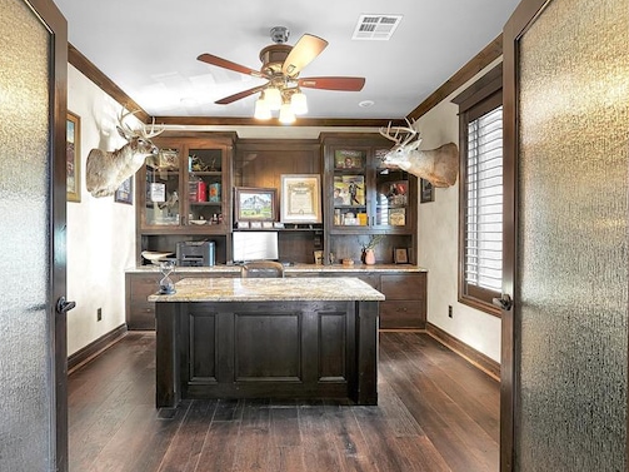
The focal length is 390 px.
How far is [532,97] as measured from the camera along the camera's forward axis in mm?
1507

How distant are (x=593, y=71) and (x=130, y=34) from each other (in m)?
3.05

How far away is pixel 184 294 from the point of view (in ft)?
8.52

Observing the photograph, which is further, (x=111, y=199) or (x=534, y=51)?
(x=111, y=199)

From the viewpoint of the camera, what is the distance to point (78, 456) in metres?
2.05

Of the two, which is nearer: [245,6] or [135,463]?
[135,463]

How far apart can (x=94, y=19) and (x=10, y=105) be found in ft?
6.70

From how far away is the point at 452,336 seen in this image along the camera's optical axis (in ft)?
14.1

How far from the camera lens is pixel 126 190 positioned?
4.55 meters

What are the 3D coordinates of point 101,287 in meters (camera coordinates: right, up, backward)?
(-2.25, -0.54, -3.94)

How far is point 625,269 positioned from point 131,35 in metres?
3.36

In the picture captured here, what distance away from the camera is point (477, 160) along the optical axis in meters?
3.87

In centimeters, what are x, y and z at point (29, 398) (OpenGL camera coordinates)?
(-97, -55, -125)

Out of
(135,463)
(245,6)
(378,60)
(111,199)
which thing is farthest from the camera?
(111,199)

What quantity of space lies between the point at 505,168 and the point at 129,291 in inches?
169

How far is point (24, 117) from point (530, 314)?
1.90 m

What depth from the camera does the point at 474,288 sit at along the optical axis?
3.90 m

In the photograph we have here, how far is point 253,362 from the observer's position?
282 cm

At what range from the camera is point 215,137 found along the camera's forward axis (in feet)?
16.2

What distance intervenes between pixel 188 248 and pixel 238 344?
235 cm

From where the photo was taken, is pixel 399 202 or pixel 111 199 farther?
pixel 399 202

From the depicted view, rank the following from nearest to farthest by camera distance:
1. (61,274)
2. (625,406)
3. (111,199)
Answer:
(625,406) < (61,274) < (111,199)

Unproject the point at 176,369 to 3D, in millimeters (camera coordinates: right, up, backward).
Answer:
(-991, -960, -2712)
